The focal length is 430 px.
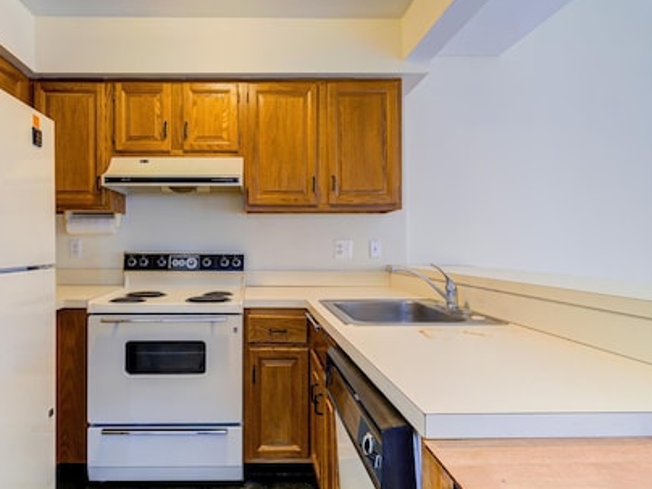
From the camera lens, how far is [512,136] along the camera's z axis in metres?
3.02

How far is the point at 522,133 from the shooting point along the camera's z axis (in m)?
3.02

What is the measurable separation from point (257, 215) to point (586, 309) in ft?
5.97

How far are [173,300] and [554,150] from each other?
8.49 feet

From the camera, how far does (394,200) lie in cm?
255

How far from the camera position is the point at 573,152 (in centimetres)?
308

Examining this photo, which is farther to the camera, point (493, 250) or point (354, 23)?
point (493, 250)

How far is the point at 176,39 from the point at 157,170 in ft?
2.44

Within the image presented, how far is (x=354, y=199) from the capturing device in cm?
253

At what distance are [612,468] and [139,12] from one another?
2.62 m

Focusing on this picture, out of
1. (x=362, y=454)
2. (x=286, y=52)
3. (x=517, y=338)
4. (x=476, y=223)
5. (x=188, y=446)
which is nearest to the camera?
(x=362, y=454)

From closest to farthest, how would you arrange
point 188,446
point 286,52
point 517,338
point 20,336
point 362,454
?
point 362,454 → point 20,336 → point 517,338 → point 188,446 → point 286,52

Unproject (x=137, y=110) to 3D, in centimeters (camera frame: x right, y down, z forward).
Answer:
(-108, -77, 233)

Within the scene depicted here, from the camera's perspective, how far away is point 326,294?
2.42 metres

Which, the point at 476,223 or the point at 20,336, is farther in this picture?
the point at 476,223

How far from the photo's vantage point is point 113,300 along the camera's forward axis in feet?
6.72

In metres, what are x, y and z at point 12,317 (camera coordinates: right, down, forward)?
(-0.92, 0.21, 1.14)

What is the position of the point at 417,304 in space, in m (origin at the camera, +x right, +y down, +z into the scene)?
(0.40, 0.28, 2.07)

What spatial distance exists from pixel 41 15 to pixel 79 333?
175cm

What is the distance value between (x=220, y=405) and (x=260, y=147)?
1.41 metres

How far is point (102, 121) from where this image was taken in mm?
2293

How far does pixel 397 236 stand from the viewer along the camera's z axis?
283cm

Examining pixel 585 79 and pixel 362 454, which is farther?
pixel 585 79
